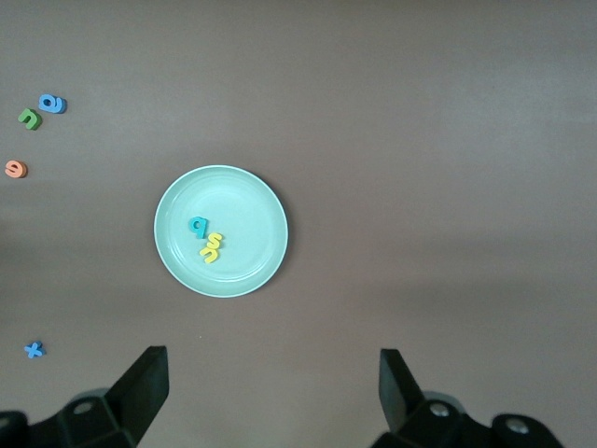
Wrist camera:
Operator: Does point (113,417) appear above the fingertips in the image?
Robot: No.
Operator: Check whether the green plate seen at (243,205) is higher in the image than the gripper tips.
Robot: Yes.
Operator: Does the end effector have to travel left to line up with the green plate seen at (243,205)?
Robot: Yes
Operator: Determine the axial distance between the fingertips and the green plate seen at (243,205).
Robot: The green plate seen at (243,205): 15.3 inches.
